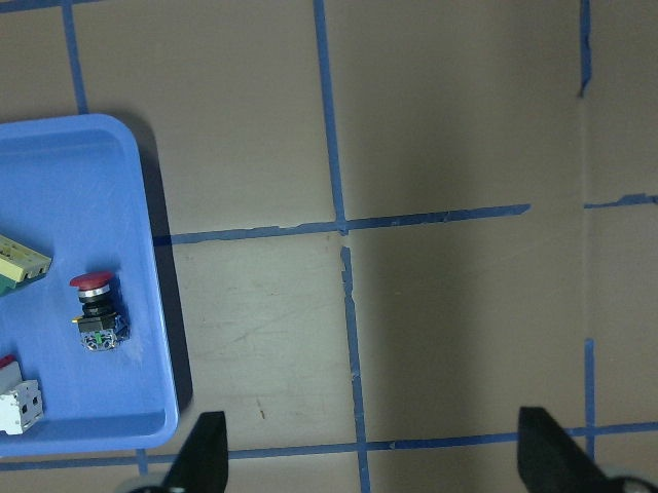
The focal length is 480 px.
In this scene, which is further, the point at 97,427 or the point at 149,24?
the point at 97,427

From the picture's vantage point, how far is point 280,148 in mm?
444

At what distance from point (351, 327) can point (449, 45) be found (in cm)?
27.6

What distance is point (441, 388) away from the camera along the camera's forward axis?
1.593 ft

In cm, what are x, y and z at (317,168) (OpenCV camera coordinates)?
(-1.8, -7.3, 44.7)

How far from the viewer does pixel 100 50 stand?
0.433 m

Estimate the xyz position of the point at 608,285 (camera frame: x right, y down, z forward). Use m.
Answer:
(0.261, 0.036, 0.463)

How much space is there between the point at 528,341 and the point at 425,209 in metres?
0.170

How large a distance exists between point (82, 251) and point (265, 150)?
0.657 ft

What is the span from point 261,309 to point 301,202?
0.112 metres

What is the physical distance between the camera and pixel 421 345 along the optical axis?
476 millimetres

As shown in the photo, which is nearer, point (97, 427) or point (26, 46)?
point (26, 46)

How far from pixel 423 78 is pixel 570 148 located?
15.1 cm

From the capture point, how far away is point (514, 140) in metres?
0.441

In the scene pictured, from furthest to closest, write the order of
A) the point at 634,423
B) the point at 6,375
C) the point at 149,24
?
the point at 634,423
the point at 6,375
the point at 149,24

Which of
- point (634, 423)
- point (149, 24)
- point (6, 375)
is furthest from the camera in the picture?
point (634, 423)

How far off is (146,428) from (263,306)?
16.3 cm

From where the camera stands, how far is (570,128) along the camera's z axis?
1.448 ft

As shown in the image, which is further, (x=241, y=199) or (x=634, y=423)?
(x=634, y=423)

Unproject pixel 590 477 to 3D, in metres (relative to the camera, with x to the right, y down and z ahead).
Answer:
(0.054, 0.049, 0.102)

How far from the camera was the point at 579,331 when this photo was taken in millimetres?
473

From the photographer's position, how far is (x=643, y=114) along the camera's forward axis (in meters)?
0.441

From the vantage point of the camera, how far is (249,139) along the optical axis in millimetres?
443
